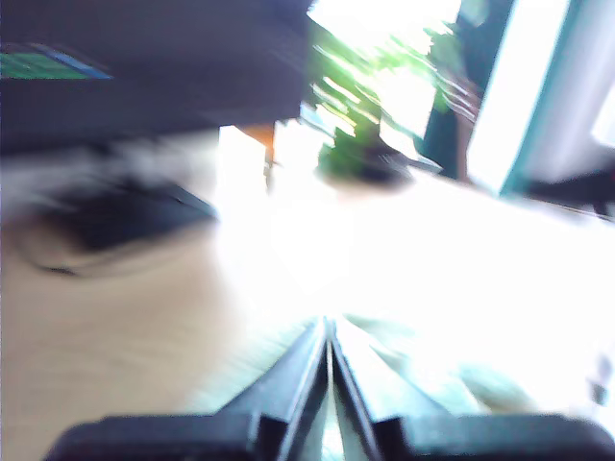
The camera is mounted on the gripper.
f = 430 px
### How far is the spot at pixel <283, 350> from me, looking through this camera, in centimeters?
37.3 cm

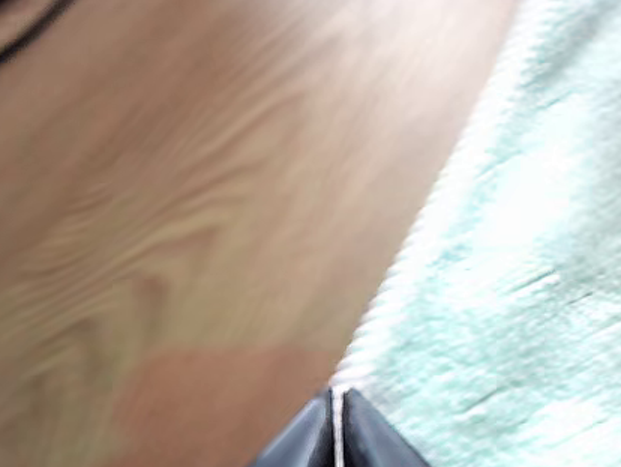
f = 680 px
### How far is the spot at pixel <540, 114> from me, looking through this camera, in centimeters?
27.3 cm

